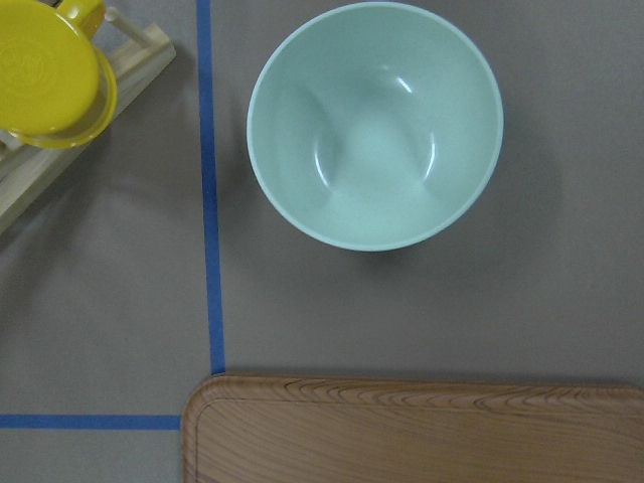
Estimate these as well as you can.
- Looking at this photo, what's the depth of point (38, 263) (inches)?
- It's roughly 13.3 inches from the lens.
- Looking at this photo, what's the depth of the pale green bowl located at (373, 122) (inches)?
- It's roughly 11.9 inches from the lens.
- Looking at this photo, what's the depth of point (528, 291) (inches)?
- It's roughly 11.9 inches from the lens.
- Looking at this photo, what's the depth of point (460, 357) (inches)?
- It's roughly 12.1 inches from the lens.
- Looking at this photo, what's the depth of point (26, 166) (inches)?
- It's roughly 11.4 inches from the lens.
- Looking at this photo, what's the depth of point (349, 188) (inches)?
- It's roughly 11.9 inches from the lens.
